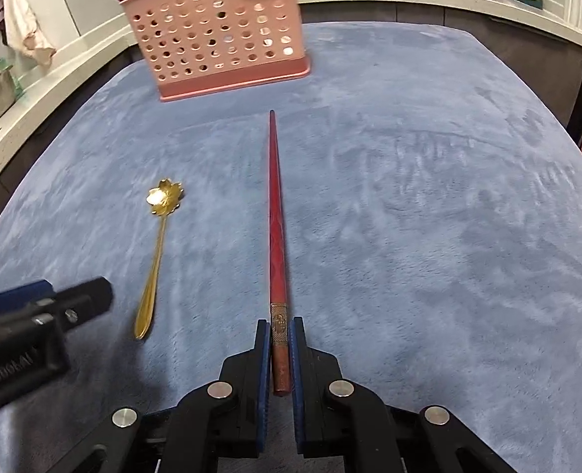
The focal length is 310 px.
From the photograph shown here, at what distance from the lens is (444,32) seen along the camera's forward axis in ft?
1.25

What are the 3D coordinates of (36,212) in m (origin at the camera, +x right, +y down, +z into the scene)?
(-0.282, -0.032, 0.255)

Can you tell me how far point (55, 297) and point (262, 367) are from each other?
0.09m

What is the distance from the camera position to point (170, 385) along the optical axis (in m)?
0.13

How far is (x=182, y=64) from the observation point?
290mm

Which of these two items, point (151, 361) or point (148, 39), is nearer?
point (151, 361)

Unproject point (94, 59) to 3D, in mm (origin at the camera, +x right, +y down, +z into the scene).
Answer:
(-434, -406, 501)

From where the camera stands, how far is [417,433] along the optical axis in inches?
2.39

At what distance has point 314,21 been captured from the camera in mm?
583

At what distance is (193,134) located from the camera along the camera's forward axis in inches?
10.43

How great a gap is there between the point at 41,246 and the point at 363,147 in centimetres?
29.4

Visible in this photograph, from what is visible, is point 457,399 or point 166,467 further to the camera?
point 457,399

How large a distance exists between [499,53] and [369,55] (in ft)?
1.84

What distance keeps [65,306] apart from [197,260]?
8.8 centimetres

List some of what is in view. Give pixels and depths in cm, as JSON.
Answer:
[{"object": "pink perforated utensil basket", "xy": [219, 38], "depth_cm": 26.4}, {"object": "red chopstick", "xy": [276, 228], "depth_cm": 16.7}, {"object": "blue cloth", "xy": [428, 217], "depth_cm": 17.1}, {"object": "white counter", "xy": [46, 73], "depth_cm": 62.4}]

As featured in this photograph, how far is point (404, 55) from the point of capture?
316 mm

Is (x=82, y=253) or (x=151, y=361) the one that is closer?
(x=151, y=361)

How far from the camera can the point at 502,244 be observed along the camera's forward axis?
151 millimetres
